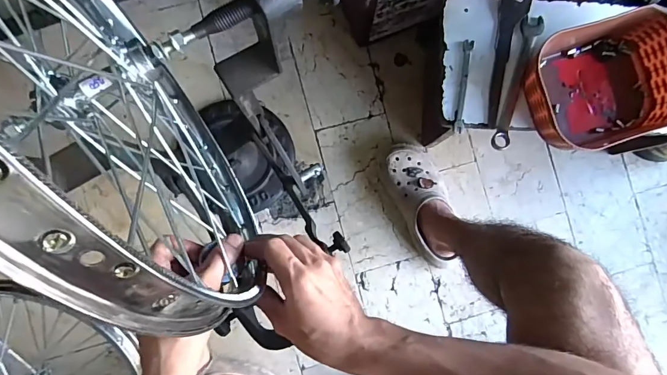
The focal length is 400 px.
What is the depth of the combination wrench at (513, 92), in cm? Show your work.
Opposite edges: (534, 16), (500, 150)
True span parallel to the image plane ~ 19.9 cm
Apparent span = sqrt((534 - 500)**2 + (150 - 16)**2) = 138 px
Depth = focal length * true span / apparent span = 400 * 19.9 / 138 = 57.7 cm
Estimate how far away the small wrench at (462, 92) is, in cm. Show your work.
Opposite edges: (468, 39), (458, 133)
True span parallel to the image plane ~ 13.6 cm
Apparent span = sqrt((468 - 458)**2 + (133 - 39)**2) = 95 px
Depth = focal length * true span / apparent span = 400 * 13.6 / 95 = 57.3 cm
